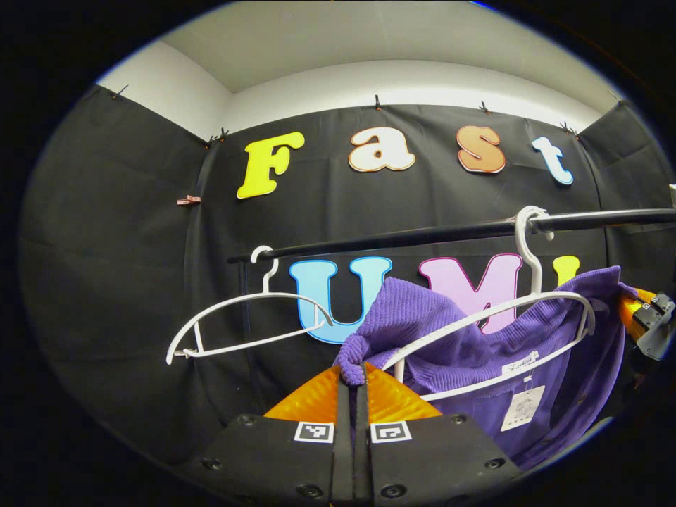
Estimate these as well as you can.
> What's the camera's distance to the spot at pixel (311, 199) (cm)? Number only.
76.3
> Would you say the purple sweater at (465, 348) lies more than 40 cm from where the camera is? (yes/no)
No.
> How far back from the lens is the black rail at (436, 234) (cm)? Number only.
20.5
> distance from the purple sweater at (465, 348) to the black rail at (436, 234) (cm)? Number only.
12.6
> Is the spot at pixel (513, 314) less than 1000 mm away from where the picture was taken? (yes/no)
Yes.
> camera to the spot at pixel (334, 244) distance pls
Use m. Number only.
0.282
